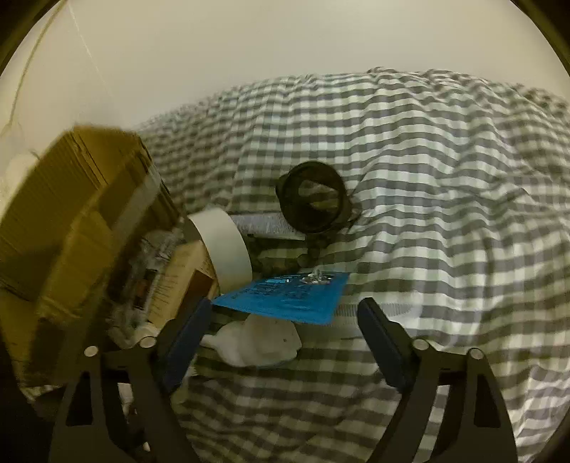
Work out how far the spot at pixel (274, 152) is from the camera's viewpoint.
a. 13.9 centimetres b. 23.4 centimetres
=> b
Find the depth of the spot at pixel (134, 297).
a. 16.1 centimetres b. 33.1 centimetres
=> a
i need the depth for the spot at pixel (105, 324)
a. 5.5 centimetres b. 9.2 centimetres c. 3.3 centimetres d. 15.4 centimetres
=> d
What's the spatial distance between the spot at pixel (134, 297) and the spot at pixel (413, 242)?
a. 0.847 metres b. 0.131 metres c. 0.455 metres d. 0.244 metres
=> d
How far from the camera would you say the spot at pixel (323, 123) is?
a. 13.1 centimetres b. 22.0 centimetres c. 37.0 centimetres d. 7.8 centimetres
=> b
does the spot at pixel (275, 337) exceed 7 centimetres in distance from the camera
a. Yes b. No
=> a
